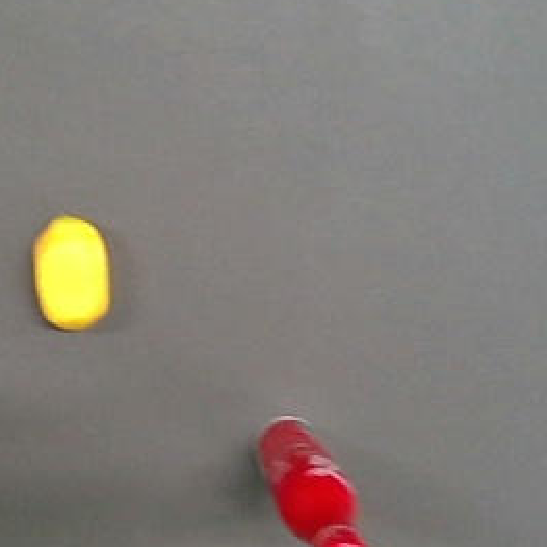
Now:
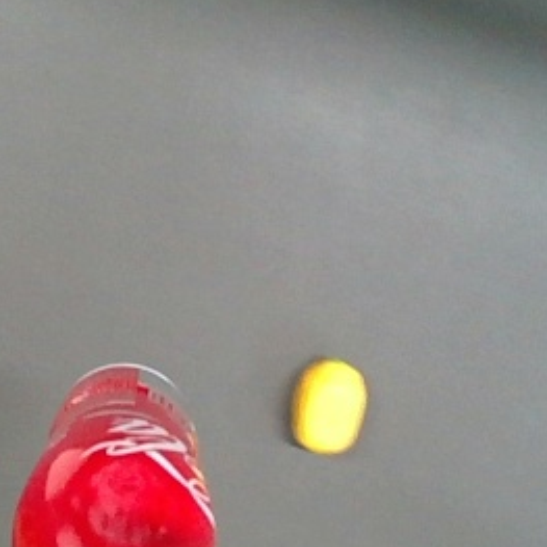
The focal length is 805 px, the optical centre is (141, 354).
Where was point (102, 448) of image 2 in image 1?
moved
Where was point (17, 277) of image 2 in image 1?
out of view
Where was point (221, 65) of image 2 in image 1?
out of view
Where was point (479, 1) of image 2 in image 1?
out of view
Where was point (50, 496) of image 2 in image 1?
moved
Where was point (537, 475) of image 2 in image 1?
[340, 302]
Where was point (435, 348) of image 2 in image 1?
[183, 179]
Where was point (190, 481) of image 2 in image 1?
moved
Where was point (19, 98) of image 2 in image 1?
out of view
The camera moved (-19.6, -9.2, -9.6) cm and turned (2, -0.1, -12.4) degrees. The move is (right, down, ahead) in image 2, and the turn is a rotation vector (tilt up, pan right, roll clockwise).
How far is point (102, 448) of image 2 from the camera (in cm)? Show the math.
In image 1: it moved, so can't triangulate
Estimated depth ~ 19.2 cm
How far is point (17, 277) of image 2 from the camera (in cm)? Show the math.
In image 1: out of view, so can't triangulate
Estimated depth ~ 68.0 cm
